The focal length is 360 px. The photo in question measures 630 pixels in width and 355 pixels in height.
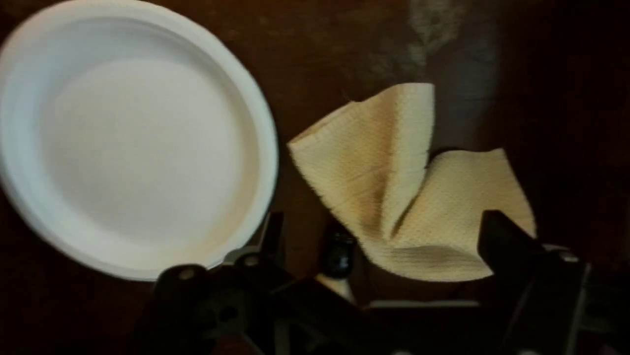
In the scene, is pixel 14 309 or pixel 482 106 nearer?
pixel 482 106

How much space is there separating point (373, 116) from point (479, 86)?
4.10 inches

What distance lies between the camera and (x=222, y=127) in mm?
346

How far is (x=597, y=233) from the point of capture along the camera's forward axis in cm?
31.7

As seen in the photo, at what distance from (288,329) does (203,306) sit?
0.086 feet

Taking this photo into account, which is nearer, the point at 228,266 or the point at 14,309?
the point at 228,266

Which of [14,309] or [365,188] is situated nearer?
[365,188]

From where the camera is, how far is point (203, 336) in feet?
0.361

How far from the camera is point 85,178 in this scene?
0.357 m

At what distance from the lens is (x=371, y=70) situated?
0.337 metres

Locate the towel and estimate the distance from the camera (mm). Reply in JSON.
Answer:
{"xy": [364, 168], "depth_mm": 345}

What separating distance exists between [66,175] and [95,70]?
0.111 m

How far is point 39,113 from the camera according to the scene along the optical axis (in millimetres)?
339

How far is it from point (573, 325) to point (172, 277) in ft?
0.336

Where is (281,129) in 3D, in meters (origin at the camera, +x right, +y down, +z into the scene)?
(-0.034, -0.048, 0.352)

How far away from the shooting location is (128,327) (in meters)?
0.425

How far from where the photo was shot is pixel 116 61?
322mm

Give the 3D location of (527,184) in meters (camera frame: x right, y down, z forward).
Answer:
(0.216, 0.005, 0.369)
